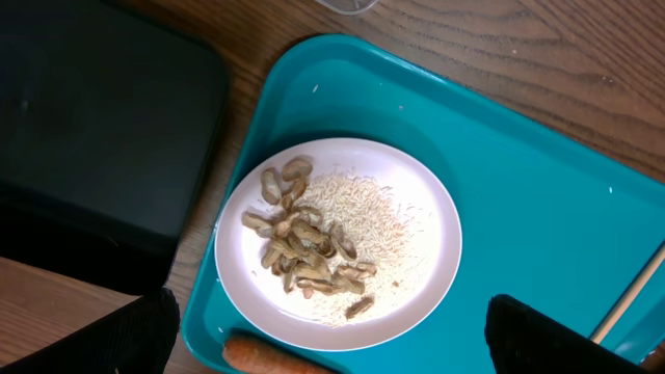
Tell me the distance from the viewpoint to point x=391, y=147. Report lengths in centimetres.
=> Looks like 24.6 centimetres.
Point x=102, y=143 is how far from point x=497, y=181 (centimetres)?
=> Approximately 29.1 centimetres.
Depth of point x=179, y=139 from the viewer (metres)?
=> About 0.237 metres.
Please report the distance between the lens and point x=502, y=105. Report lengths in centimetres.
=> Roughly 24.1 centimetres.
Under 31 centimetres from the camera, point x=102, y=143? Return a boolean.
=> True
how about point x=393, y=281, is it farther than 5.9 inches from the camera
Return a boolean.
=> True
